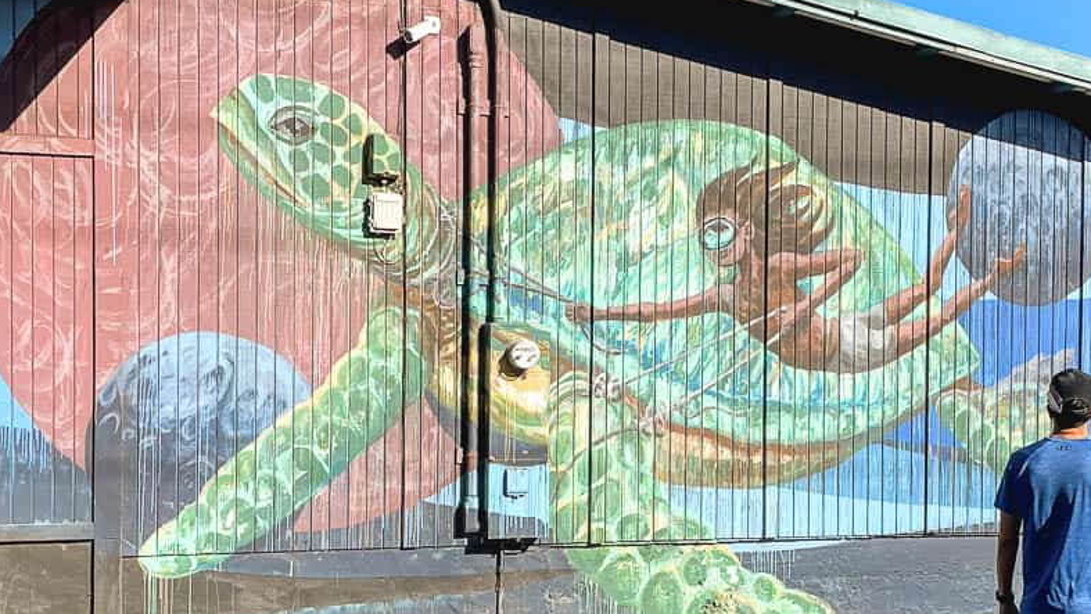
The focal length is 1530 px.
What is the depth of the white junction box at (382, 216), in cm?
1029.7
